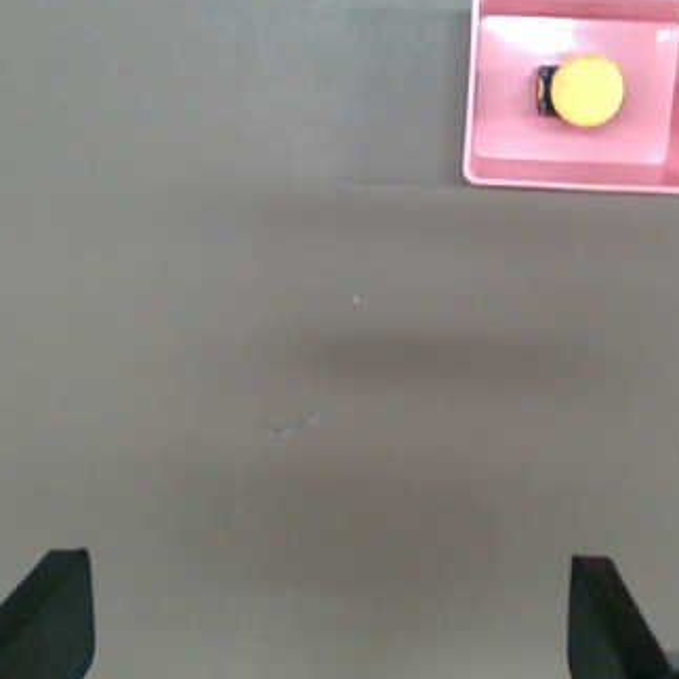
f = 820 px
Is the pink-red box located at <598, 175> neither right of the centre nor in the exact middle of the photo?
no
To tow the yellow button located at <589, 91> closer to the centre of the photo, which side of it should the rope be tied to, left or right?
left
